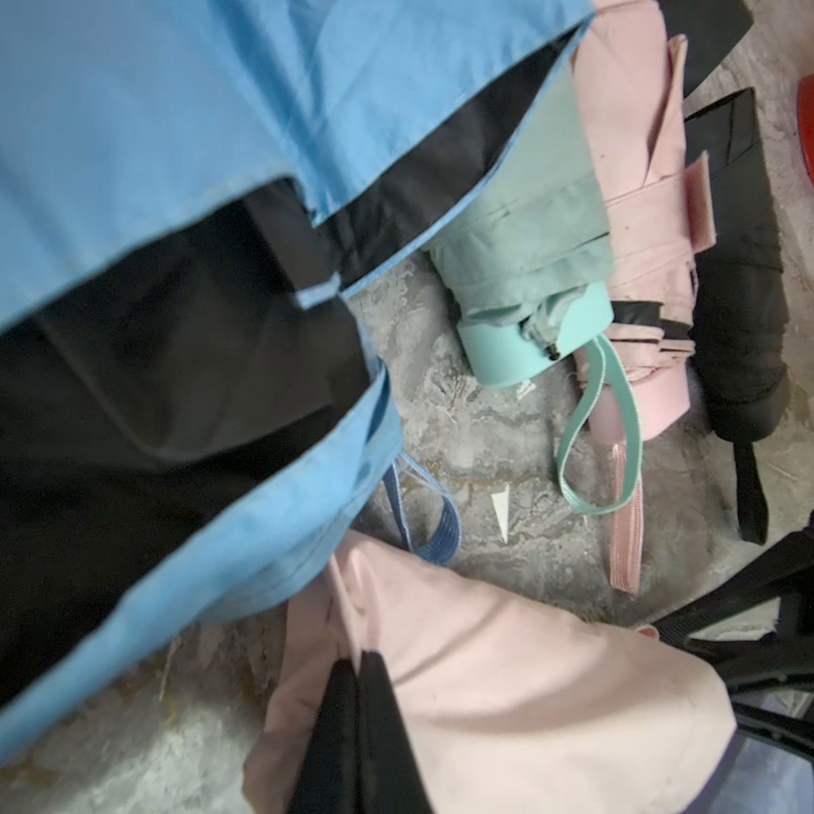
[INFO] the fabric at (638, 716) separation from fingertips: 88mm
